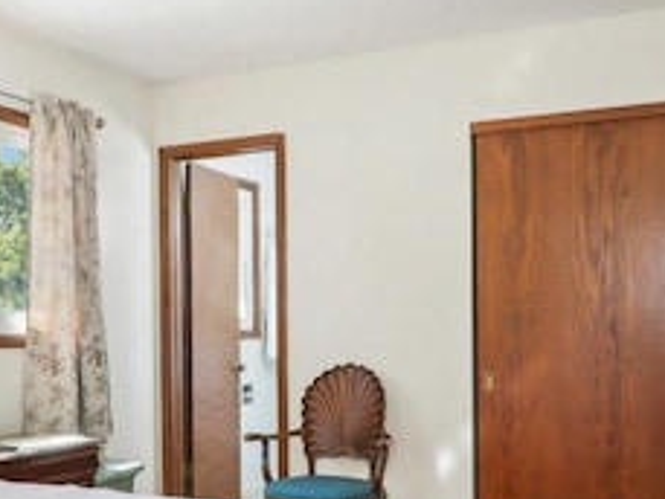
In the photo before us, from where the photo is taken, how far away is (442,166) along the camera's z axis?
14.2 ft

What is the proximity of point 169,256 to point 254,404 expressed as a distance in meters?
1.58

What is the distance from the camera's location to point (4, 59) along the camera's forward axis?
3.81 meters

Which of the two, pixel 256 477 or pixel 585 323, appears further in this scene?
pixel 256 477

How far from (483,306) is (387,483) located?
977mm

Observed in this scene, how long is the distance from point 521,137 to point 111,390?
2.30 metres

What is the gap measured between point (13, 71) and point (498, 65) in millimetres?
2208

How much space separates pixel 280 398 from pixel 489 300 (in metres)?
1.18

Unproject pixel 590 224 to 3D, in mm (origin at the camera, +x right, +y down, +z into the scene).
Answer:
(1108, -92, 4057)

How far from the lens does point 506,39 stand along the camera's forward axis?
4267mm

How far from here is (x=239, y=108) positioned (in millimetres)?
4729

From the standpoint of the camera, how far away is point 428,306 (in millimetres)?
4300

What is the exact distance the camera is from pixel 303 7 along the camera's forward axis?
3786 mm

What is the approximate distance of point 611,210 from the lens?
4.03 metres

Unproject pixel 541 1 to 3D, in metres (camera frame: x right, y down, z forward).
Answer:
(0.83, -1.01, 3.87)

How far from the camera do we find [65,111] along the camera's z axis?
400cm

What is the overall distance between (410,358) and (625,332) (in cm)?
96

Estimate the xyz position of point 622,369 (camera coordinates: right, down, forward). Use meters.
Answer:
(1.23, 0.53, 3.95)

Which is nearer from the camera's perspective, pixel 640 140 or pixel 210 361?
pixel 640 140

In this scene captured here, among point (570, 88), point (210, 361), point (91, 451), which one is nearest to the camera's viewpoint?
point (91, 451)

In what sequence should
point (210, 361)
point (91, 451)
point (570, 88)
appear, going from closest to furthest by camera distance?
point (91, 451) → point (570, 88) → point (210, 361)

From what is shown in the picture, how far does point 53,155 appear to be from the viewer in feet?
12.8

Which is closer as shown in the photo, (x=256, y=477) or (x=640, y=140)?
(x=640, y=140)
